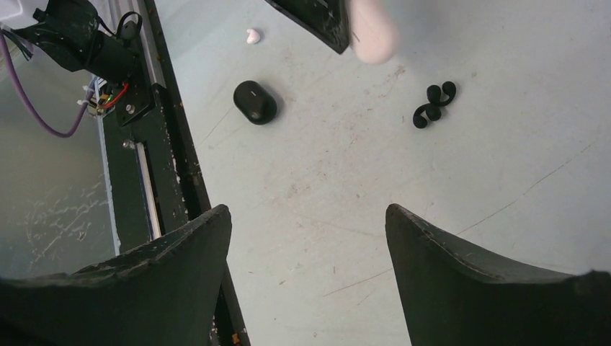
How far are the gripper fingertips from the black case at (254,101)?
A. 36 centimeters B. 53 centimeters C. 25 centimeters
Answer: C
